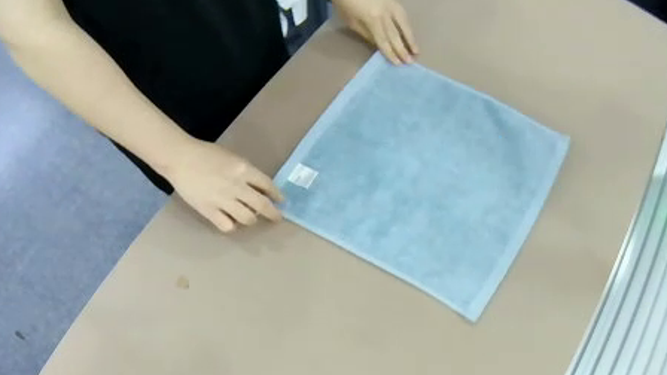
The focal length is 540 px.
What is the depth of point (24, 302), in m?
1.62
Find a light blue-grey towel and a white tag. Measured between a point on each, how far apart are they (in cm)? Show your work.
Light blue-grey towel: at (420, 174), depth ≈ 76.9 cm
White tag: at (301, 176), depth ≈ 76.6 cm
Offset across the image ≈ 17.1 cm
Depth offset = 76.9 - 76.6 = 0.3 cm
Total distance = √(offset across the image² + depth offset²) = √(17.1² + 0.3²) = 17.1 cm
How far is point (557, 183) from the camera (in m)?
0.77
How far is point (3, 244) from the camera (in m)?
1.70
